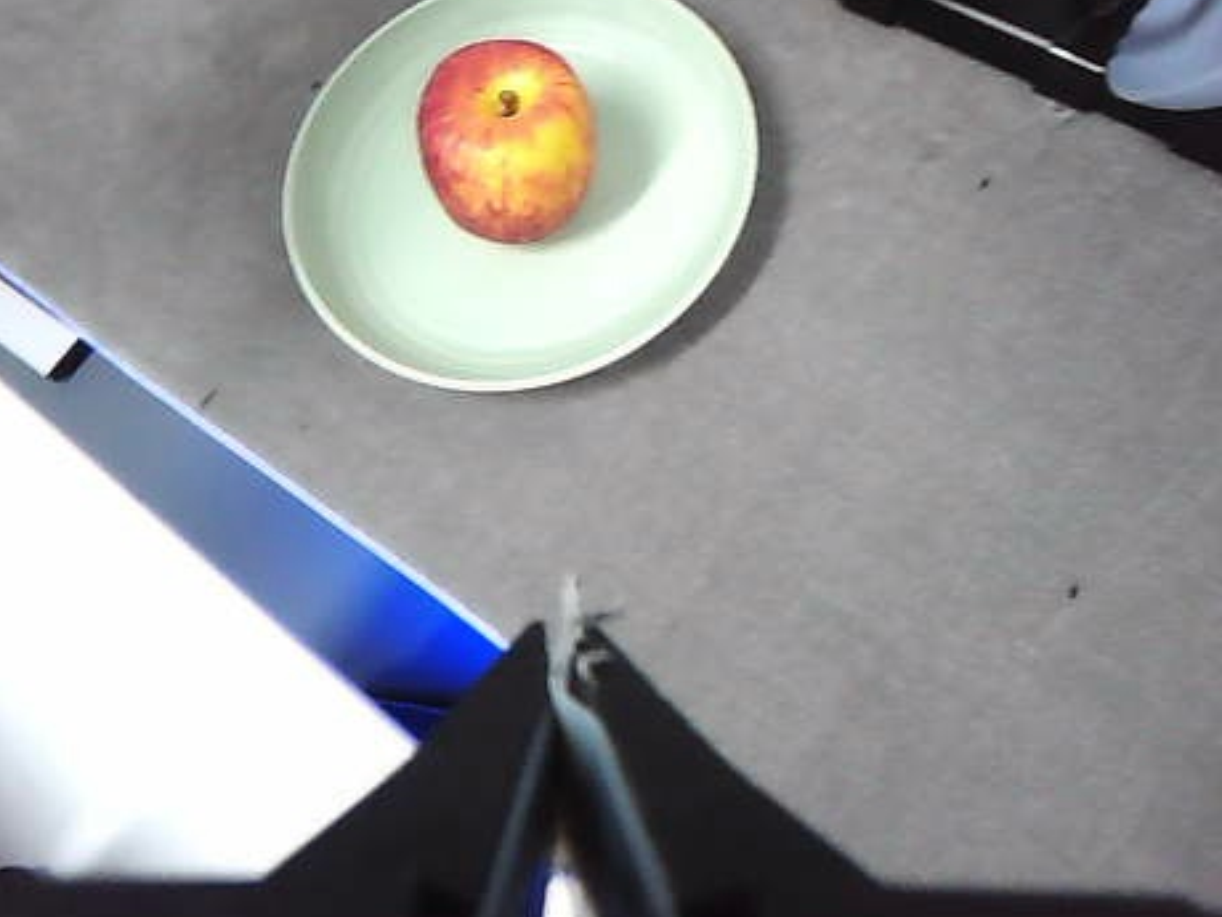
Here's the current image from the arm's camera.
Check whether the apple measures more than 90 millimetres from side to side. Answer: no
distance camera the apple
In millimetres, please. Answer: Approximately 446 millimetres.
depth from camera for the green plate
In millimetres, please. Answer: Maybe 495 millimetres.
